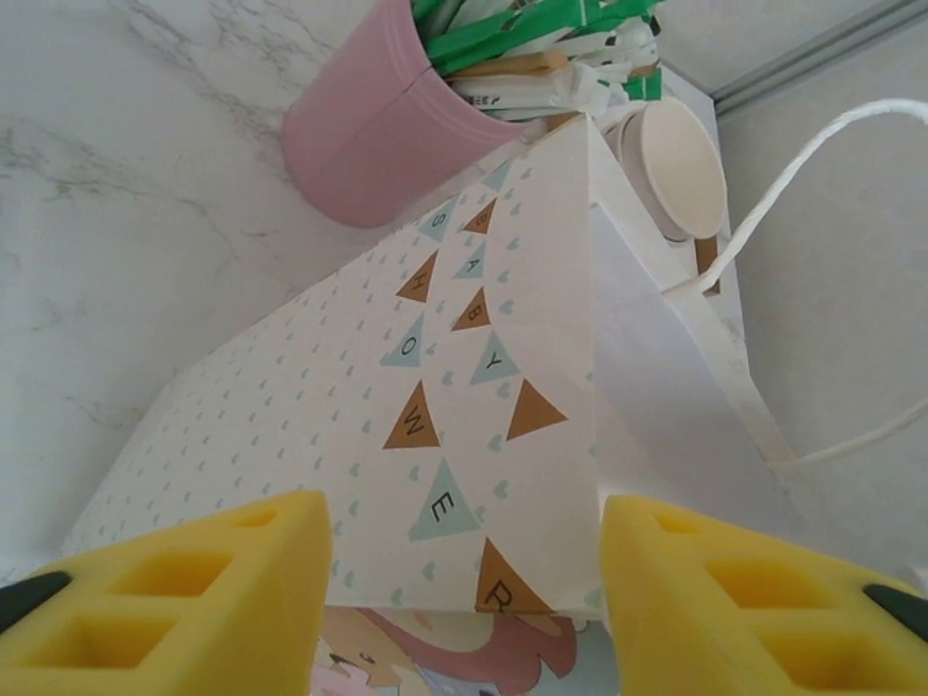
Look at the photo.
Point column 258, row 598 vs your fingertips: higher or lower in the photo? Lower.
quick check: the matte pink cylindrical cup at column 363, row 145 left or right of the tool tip left
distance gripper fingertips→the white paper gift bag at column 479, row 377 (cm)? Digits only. 4.0
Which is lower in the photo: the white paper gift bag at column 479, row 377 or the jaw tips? The jaw tips.
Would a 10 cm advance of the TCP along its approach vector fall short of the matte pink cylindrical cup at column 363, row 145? Yes.
